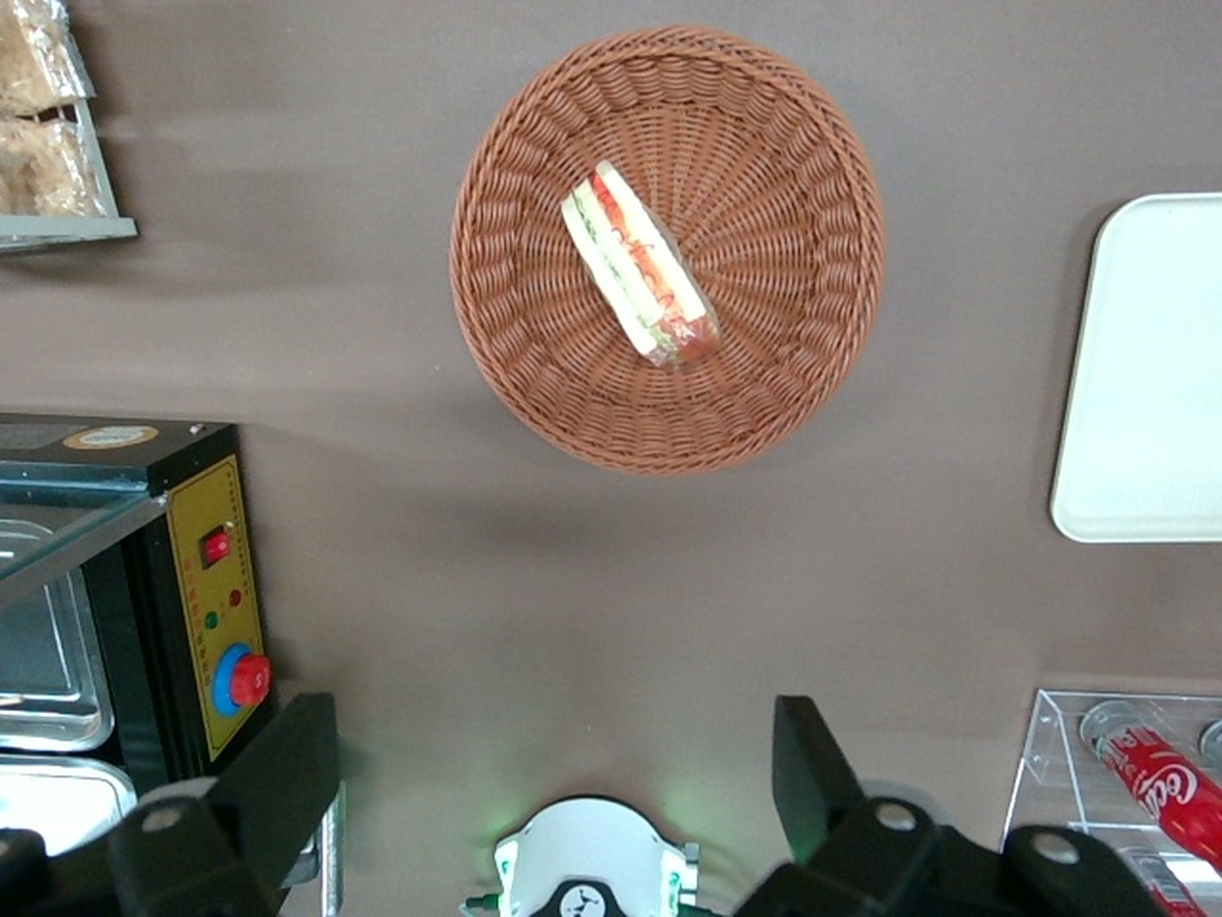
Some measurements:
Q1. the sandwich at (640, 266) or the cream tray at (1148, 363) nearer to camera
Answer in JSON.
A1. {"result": "sandwich"}

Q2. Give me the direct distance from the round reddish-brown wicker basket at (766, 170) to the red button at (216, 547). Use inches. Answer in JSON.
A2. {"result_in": 19.9}

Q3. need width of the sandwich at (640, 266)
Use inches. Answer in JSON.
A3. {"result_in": 2.1}

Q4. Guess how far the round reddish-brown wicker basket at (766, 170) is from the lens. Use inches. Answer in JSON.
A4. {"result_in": 20.3}

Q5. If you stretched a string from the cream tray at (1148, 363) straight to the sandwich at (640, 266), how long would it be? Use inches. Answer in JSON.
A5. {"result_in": 15.9}

